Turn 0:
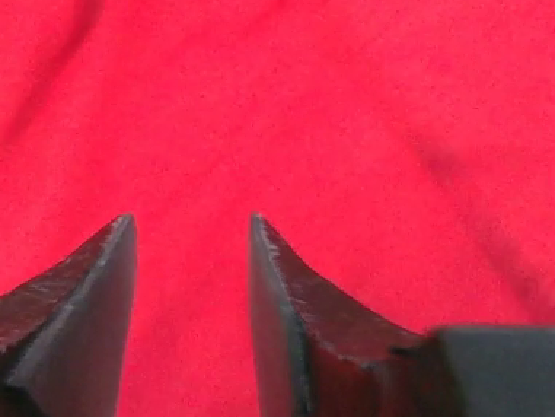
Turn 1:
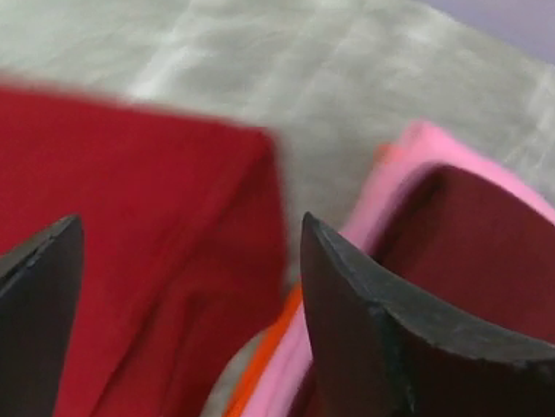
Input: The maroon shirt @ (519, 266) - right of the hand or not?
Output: Yes.
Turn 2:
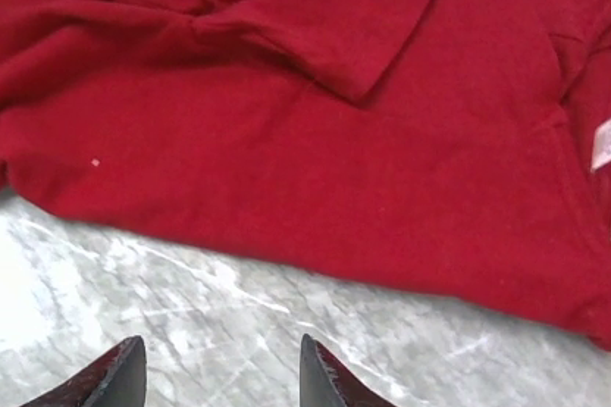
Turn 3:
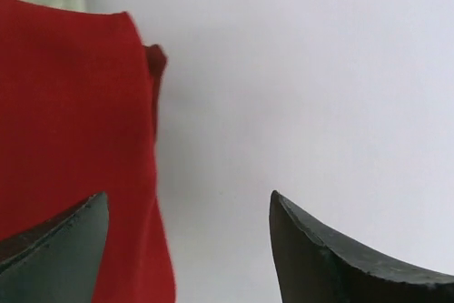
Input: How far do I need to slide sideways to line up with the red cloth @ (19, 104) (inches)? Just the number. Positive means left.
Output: +3.7
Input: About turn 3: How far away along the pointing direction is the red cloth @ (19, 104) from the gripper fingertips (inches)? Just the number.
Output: 2.5
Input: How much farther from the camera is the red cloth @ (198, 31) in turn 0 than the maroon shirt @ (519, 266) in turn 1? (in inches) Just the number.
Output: 1.6
